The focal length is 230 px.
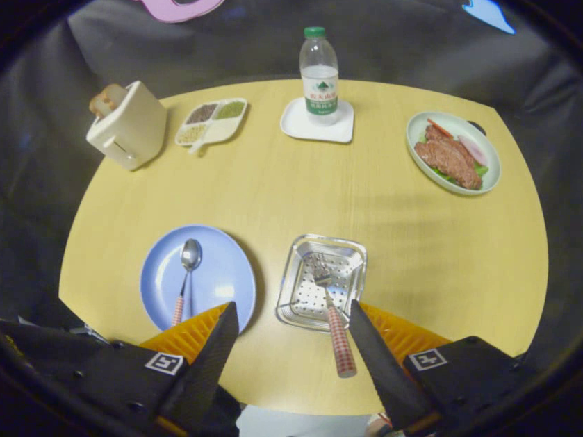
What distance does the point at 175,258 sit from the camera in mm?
334

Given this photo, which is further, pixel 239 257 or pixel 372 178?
pixel 372 178

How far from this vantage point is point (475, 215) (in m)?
0.29

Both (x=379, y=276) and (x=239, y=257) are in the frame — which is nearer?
(x=379, y=276)

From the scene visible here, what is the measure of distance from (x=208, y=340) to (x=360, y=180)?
0.33m

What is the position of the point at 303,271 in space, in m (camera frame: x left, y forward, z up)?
(-0.016, 0.297, -0.082)

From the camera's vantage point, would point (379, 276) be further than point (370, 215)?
No

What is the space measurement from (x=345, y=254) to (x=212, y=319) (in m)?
0.20

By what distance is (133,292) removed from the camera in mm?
325

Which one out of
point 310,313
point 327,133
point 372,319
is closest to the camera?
point 372,319

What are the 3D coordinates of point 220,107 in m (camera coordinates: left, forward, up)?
(0.171, 0.466, 0.305)

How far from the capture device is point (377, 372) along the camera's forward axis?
79 mm

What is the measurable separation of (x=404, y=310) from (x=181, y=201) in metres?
0.42

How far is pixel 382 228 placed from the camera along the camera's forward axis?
1.029 feet

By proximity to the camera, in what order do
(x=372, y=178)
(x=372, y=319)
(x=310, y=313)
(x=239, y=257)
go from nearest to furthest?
1. (x=372, y=319)
2. (x=310, y=313)
3. (x=239, y=257)
4. (x=372, y=178)

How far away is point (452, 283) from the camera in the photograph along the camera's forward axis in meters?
0.26

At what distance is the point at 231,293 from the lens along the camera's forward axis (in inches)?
11.87

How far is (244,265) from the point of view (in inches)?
12.02

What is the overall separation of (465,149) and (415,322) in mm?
351

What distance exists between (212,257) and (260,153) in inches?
9.07

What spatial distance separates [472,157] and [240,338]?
0.52m

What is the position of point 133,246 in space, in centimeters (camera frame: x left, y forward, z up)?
(31.2, 36.7, -6.2)

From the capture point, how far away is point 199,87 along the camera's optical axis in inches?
23.70
